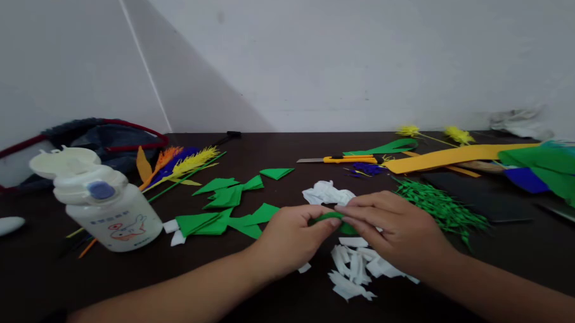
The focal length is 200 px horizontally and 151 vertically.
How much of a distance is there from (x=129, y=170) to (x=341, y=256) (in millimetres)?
503

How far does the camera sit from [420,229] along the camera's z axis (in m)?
0.181

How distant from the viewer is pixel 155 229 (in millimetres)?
289

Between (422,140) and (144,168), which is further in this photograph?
(422,140)

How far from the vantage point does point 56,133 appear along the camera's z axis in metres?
0.455

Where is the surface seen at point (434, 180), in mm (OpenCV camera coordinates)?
(313, 55, 439)

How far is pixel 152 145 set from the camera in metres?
0.530

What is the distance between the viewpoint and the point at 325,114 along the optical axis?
75.2cm

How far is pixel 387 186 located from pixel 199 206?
0.377 m

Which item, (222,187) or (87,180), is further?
(222,187)

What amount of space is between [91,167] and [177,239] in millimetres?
174

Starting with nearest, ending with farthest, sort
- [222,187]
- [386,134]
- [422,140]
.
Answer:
1. [222,187]
2. [422,140]
3. [386,134]

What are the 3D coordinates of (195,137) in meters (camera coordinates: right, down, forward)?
(-0.394, -0.138, 0.829)

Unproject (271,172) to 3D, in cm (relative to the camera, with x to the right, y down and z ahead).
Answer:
(-4.0, 3.5, 47.4)

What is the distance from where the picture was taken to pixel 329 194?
0.376m

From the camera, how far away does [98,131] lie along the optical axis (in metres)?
0.476

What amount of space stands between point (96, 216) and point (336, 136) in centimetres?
72.7

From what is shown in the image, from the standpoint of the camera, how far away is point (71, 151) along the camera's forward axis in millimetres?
259

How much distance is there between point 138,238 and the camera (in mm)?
266

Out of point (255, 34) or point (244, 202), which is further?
point (255, 34)

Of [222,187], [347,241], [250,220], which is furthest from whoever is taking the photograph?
[222,187]

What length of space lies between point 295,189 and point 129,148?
0.439 m

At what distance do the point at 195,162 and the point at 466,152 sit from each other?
69.8cm
